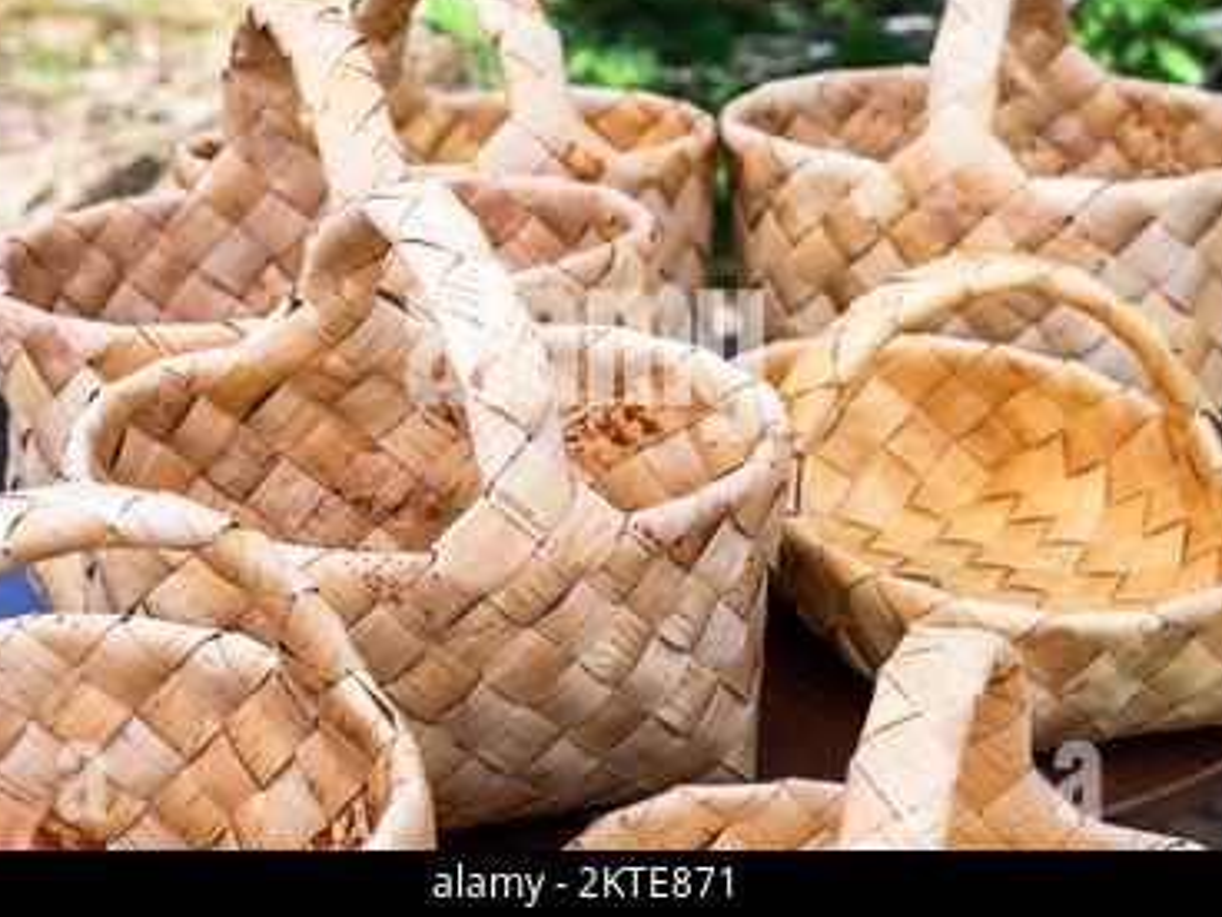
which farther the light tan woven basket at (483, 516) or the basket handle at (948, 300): The basket handle.
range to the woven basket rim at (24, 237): 4.8 feet.
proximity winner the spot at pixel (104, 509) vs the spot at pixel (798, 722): The spot at pixel (104, 509).
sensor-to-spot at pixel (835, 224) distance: 5.0 feet.
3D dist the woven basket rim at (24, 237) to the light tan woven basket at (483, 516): 1.4 feet.
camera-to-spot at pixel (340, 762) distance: 3.6 feet.
